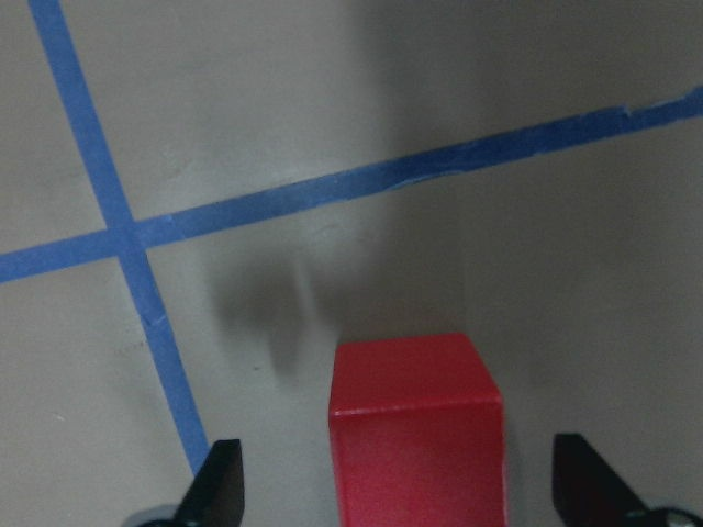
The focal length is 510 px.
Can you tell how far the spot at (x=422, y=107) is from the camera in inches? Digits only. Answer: 6.6
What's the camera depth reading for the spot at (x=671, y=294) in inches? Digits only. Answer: 7.2
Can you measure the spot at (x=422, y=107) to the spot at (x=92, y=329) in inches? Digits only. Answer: 5.6
